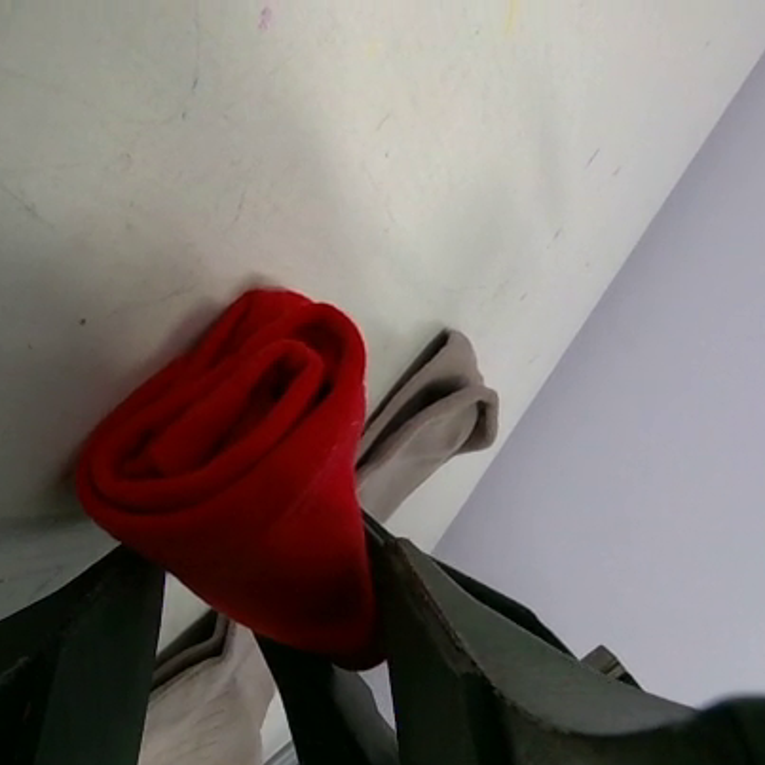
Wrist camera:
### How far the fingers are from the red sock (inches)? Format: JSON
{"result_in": 1.5}

